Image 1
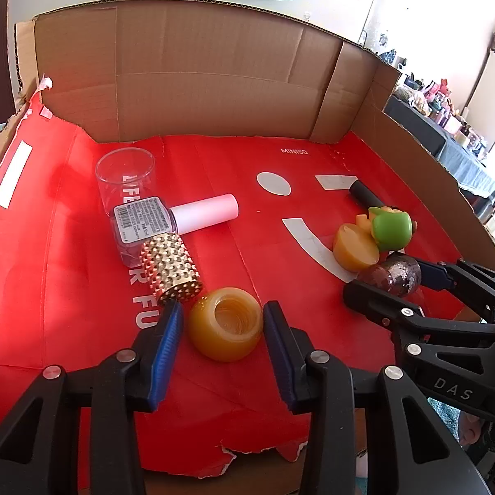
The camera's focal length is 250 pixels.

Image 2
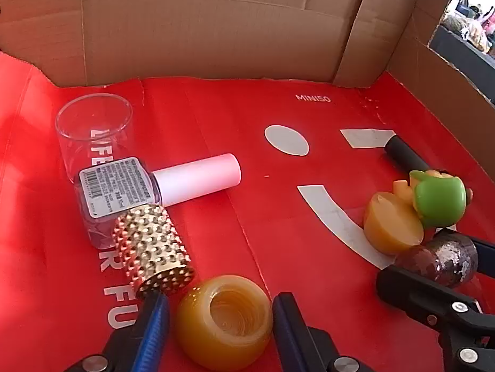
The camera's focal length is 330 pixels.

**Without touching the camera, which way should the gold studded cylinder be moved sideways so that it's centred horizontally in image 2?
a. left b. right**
b.

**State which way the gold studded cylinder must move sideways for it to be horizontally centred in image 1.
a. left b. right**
b.

